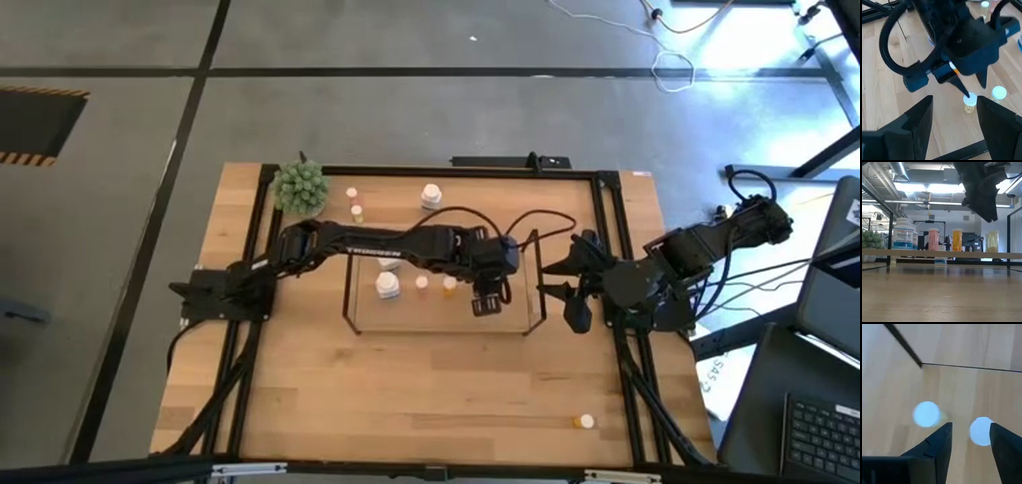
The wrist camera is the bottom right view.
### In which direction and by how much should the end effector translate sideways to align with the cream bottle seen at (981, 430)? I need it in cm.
Right 1.1 centimeters.

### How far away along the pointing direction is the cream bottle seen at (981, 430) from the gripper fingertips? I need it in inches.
1.0 inches.

